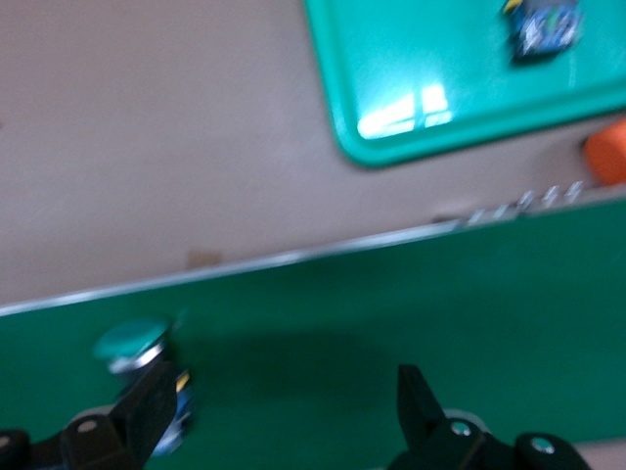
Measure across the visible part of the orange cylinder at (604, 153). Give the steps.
True size ≈ 4.1 cm
Edges: (604, 128), (604, 184)
Apparent size = 184 − 128 = 56 px
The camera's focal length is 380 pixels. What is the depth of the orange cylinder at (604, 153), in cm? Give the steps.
Distance = focal length × true size / apparent size = 380 × 4.1 / 56 = 27.8 cm
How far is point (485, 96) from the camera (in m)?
0.281
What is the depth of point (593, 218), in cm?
22.0
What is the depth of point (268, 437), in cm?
24.4
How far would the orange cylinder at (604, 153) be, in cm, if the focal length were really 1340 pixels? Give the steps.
Distance = focal length × true size / apparent size = 1340 × 4.1 / 56 = 98.1 cm
